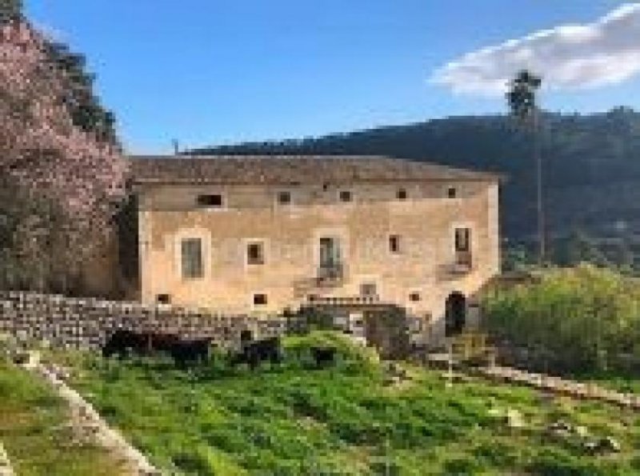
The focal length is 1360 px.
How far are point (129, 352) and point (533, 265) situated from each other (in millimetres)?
52041

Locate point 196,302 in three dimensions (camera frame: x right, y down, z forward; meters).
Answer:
(-4.10, 2.12, 45.22)

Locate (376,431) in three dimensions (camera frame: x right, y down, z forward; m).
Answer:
(0.95, 3.25, 22.84)

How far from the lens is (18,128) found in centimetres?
2923

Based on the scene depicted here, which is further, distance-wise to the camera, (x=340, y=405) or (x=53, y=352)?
(x=53, y=352)

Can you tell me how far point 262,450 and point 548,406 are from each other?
851 cm

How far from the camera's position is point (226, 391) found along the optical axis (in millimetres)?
24594

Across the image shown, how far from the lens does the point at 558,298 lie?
39.5 metres

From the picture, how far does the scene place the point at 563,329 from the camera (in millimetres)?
37812

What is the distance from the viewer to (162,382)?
2552 centimetres

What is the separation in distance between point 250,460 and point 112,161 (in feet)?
72.0

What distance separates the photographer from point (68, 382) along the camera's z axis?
2427cm

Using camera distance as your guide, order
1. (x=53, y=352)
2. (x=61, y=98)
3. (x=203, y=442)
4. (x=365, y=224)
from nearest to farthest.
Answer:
1. (x=203, y=442)
2. (x=53, y=352)
3. (x=61, y=98)
4. (x=365, y=224)

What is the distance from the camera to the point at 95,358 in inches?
1095

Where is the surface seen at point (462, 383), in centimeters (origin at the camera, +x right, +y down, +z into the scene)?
(297, 304, 2847)

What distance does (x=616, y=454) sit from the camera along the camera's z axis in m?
22.9

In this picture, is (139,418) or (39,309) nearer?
(139,418)

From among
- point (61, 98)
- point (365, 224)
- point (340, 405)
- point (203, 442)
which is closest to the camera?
point (203, 442)

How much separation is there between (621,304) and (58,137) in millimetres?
16404

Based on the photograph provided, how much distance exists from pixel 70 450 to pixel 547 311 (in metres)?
24.8

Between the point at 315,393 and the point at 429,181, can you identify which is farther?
the point at 429,181

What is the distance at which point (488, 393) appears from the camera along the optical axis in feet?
89.9

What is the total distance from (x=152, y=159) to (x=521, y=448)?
27.1m
